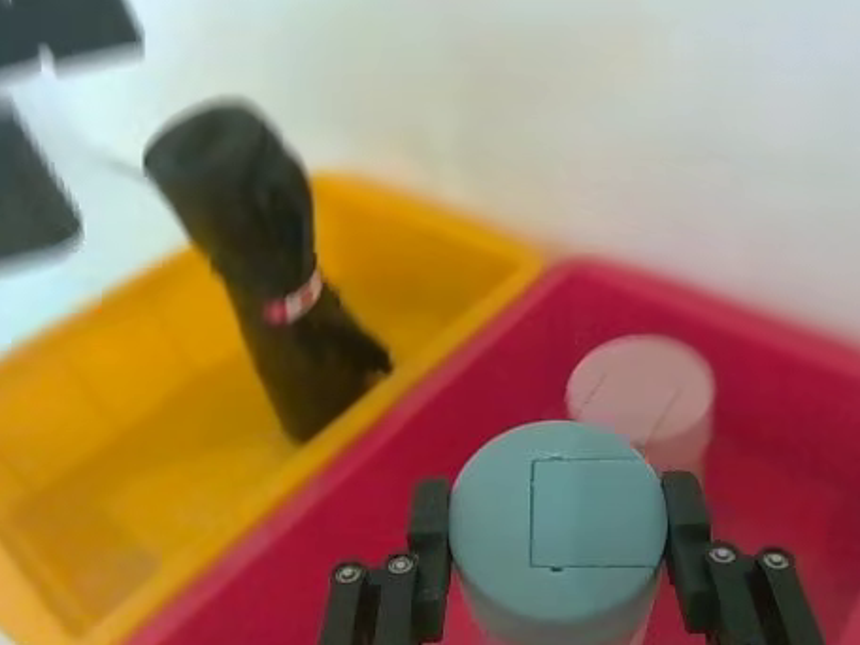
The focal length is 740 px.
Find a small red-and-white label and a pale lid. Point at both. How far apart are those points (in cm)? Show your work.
Small red-and-white label: at (293, 297), depth ≈ 30.0 cm
Pale lid: at (640, 396), depth ≈ 25.3 cm
Difference across the image ≈ 13.8 cm
Depth difference = 30.0 − 25.3 = 4.7 cm
Distance = √(difference across the image² + depth difference²) = √(13.8² + 4.7²) = 14.6 cm
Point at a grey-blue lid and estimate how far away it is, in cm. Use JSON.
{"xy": [553, 542], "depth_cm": 15.7}
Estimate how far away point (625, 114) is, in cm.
29.9
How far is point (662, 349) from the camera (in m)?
0.27
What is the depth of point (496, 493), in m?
0.16
